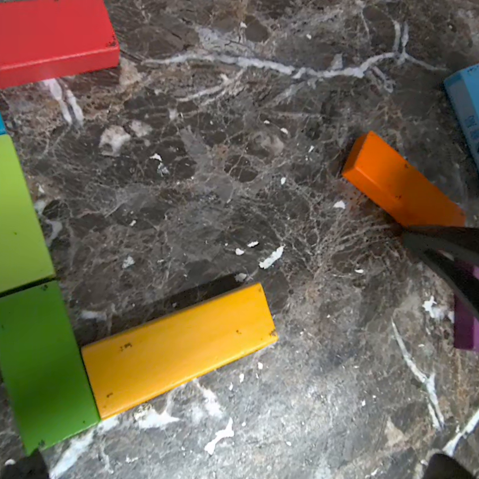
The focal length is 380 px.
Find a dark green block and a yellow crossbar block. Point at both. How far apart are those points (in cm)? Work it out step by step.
Dark green block: at (38, 356), depth ≈ 15.7 cm
Yellow crossbar block: at (166, 352), depth ≈ 17.4 cm
Difference across the image ≈ 5.0 cm
Depth difference = 17.4 - 15.7 = 1.7 cm
Distance = √(difference across the image² + depth difference²) = √(5.0² + 1.7²) = 5.3 cm
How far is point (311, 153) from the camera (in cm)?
23.5
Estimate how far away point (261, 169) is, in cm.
22.1
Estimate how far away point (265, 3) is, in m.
0.24
